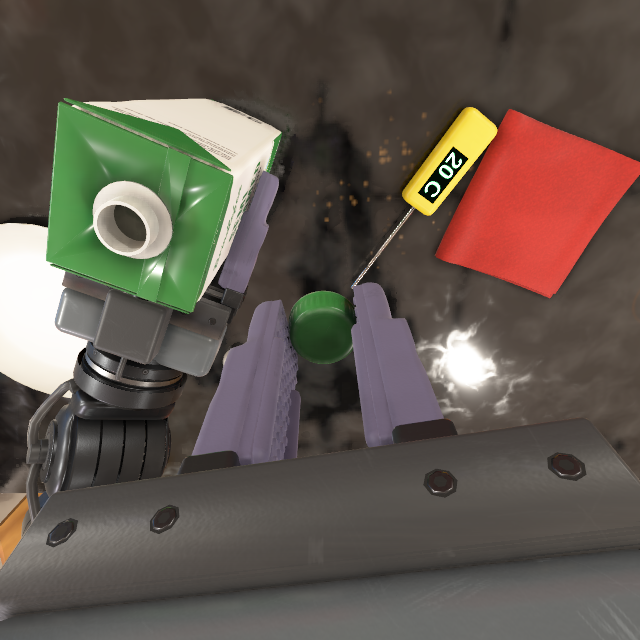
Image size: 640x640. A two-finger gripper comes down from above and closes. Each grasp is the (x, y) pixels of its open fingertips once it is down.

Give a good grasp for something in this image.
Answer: [[382, 184], [476, 185]]

